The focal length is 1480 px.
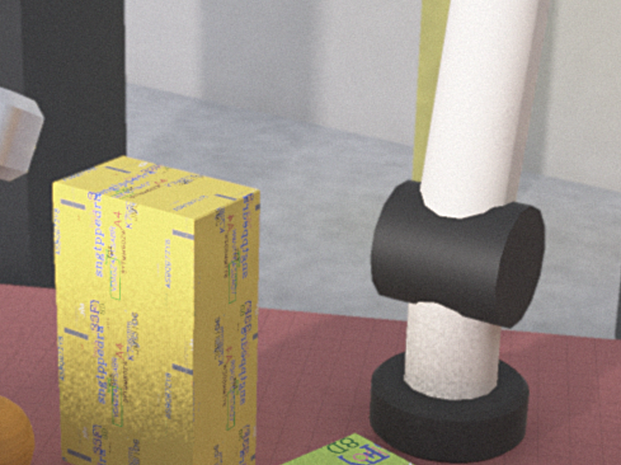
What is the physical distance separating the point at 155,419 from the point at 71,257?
0.10 metres

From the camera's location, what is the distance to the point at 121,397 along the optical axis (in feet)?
2.81

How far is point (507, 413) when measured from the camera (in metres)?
0.91

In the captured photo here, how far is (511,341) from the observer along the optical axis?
108.2cm

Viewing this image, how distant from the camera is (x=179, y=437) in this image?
0.84 meters

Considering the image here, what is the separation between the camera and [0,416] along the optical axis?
84.2cm

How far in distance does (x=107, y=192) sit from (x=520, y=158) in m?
0.25

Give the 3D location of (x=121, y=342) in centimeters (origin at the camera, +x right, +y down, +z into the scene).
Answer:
(-10.8, 6.2, 84.3)

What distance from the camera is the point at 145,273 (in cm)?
81.8

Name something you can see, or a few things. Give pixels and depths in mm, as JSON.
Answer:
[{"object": "box", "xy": [158, 327], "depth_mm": 824}]

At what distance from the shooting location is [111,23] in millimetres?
2692

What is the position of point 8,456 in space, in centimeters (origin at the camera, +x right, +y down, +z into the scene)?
(-17.1, 12.7, 83.7)

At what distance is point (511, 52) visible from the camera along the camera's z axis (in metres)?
0.87
